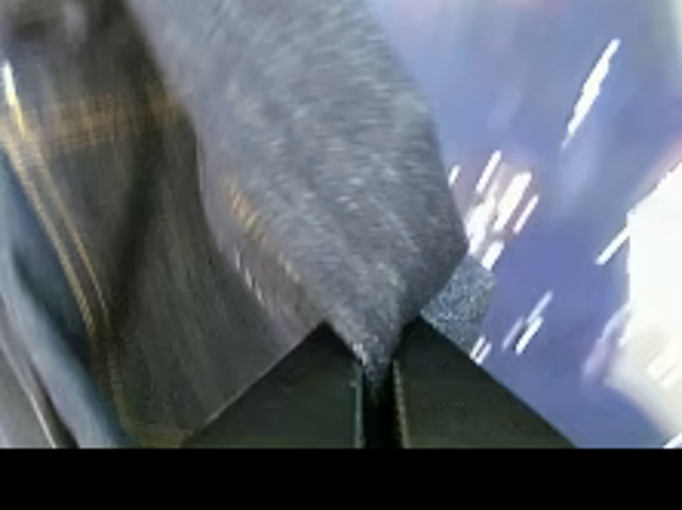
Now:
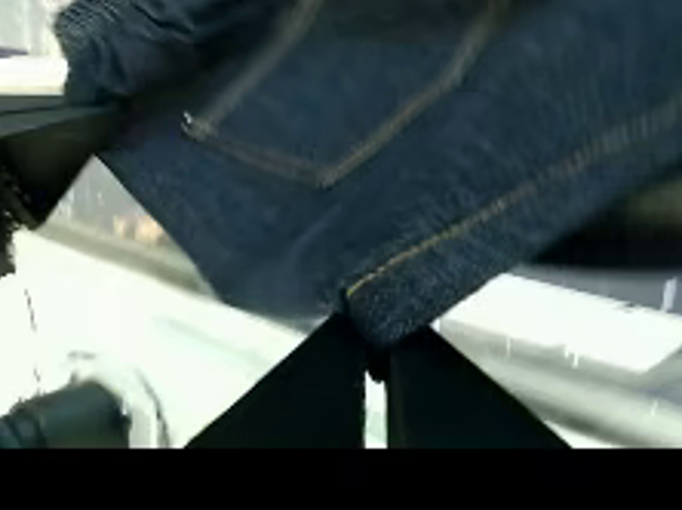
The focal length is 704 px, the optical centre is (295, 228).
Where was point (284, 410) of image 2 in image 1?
on the gripper
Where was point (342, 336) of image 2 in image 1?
on the gripper
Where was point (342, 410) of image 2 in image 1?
on the gripper
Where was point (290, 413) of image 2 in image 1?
on the gripper
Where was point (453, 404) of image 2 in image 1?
on the gripper
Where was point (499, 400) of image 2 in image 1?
on the gripper
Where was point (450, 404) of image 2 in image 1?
on the gripper
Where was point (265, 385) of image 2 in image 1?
on the gripper
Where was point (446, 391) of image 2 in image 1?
on the gripper
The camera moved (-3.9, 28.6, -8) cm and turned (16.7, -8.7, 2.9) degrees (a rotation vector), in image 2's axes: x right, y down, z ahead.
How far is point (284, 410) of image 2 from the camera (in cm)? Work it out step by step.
Same point in image 1: it moves with the camera, so can't triangulate
Depth ≈ 10.7 cm
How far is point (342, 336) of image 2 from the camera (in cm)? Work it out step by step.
Same point in image 1: it moves with the camera, so can't triangulate
Depth ≈ 13.7 cm
